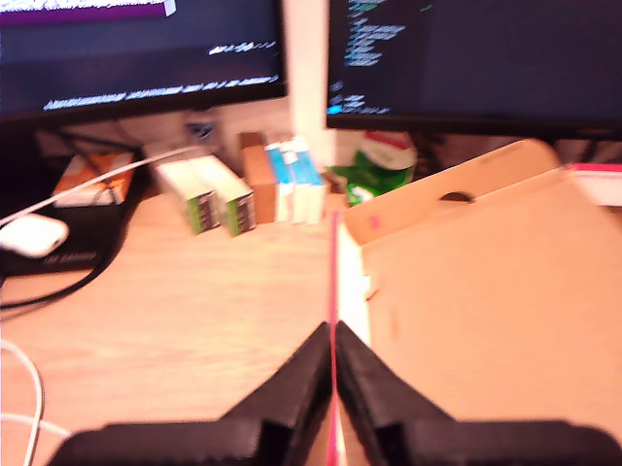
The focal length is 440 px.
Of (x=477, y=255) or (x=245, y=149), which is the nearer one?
(x=477, y=255)

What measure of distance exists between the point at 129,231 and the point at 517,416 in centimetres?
43.1

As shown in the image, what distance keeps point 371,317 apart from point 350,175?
0.264m

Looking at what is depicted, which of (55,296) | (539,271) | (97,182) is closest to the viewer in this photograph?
(539,271)

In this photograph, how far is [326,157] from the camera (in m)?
0.629

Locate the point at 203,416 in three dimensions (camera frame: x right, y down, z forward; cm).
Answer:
(-8.4, 12.4, 31.3)

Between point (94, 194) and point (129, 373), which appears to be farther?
point (94, 194)

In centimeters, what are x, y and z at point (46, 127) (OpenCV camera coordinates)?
(-26.4, -11.0, 42.3)

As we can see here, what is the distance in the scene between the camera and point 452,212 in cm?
42.4

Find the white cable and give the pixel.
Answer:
(38, 390)

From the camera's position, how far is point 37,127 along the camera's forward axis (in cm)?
41.8

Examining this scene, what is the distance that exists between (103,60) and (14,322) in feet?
0.829

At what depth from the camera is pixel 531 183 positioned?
0.402m

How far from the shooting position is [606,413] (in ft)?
0.736

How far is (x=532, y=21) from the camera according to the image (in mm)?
402

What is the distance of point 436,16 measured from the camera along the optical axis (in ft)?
1.337

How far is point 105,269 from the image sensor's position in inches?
17.59

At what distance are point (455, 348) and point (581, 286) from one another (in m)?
0.091
